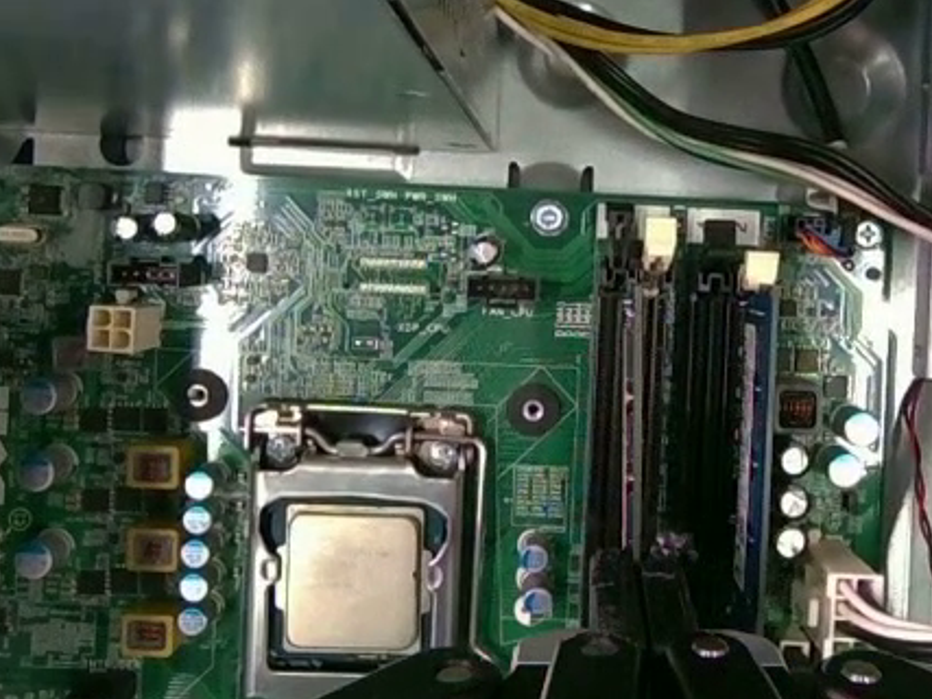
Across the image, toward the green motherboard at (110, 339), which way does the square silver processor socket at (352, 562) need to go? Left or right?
Left
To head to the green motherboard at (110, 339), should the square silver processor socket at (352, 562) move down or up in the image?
Up
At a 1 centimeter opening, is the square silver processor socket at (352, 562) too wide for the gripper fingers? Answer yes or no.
Yes
